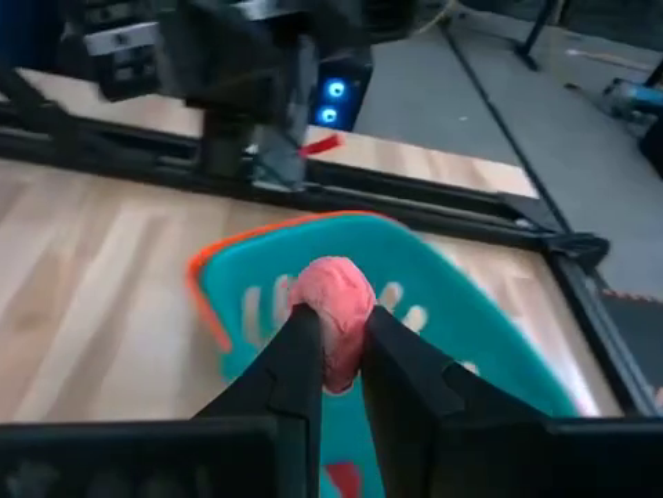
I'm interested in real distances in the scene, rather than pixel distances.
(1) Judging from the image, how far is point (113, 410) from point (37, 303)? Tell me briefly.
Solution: It comes to 4.3 inches.
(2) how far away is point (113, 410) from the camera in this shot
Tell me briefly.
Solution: I'd estimate 11.2 inches.
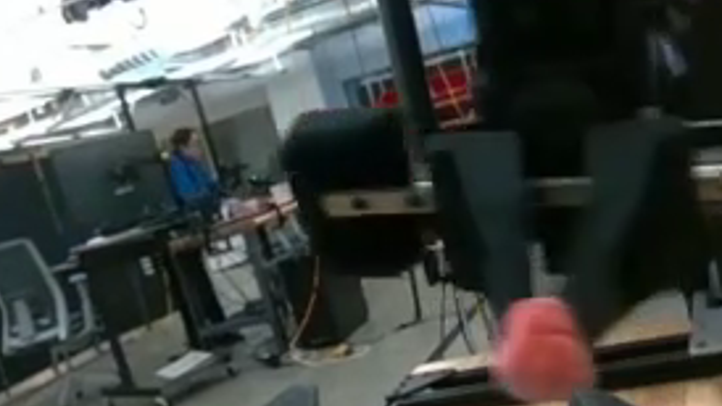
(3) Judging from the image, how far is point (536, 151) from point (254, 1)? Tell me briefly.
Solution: It comes to 198.7 inches.
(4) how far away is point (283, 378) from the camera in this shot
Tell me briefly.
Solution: I'd estimate 152.3 inches.
